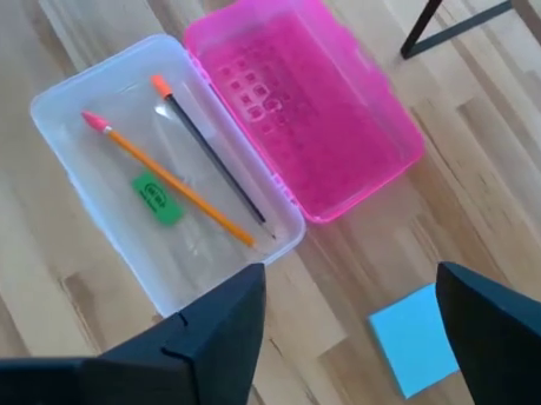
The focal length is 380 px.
Is the box @ <202, 241> positioned less than 10cm from the arm's fingertips?
No
camera image wise should i go up or down to be aiming at the light-blue square @ <416, 349>
Down
Teleop check — nudging the hand 10cm forward, would it still be short of the light-blue square @ <416, 349>?
Yes
left or right of the gripper, the light-blue square @ <416, 349>?
Right
